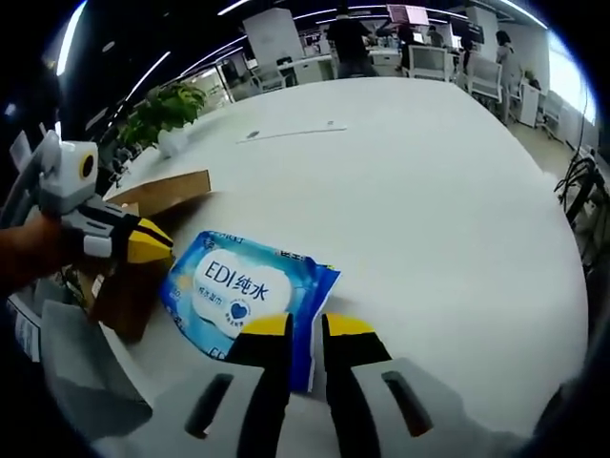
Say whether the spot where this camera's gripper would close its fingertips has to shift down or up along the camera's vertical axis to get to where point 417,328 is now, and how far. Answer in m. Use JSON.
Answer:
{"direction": "down", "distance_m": 0.031}

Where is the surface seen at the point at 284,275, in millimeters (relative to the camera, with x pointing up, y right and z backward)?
(-42, -18, -165)

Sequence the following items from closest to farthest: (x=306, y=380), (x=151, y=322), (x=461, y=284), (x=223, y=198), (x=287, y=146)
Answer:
(x=306, y=380)
(x=461, y=284)
(x=151, y=322)
(x=223, y=198)
(x=287, y=146)

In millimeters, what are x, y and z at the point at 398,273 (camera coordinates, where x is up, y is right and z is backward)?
(-45, 88, -171)

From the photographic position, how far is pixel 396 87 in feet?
1.781

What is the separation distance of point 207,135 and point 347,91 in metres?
0.561

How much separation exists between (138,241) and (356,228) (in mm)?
230

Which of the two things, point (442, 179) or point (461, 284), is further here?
point (442, 179)

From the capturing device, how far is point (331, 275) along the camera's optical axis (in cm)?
15.0

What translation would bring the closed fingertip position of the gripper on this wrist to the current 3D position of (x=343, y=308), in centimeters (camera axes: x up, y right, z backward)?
(-1.8, 2.2, -3.7)

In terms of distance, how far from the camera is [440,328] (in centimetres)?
12.6

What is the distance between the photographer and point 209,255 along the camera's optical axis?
0.199m

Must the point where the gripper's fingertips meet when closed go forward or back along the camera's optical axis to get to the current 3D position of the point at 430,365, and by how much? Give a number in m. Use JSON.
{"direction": "back", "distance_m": 0.019}

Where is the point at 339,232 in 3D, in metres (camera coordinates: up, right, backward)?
(-0.007, 0.038, -0.220)

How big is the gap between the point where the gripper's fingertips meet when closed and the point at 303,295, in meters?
0.024

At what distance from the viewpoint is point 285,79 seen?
2591mm

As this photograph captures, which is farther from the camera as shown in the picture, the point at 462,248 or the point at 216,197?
the point at 216,197

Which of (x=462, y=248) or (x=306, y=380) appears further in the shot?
(x=462, y=248)

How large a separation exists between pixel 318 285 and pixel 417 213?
147 mm

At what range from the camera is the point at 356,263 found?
190 millimetres

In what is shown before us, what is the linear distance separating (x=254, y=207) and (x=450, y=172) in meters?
0.296

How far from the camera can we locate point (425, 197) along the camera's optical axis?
8.52 inches

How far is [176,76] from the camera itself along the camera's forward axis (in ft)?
12.866

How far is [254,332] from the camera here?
82 millimetres

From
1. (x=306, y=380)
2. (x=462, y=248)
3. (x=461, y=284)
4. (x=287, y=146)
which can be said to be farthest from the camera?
(x=287, y=146)

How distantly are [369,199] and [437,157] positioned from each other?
153 millimetres

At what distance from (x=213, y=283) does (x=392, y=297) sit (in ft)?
0.547
